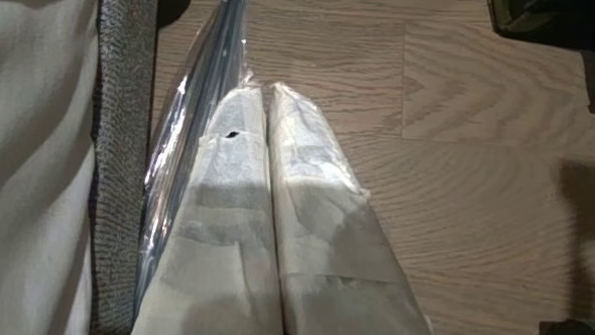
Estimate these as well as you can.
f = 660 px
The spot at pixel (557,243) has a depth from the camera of 72 cm.
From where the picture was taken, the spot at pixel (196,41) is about 70 cm away.
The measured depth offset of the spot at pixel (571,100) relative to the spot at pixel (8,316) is 52 cm.
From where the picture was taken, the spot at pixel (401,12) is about 73 cm away.
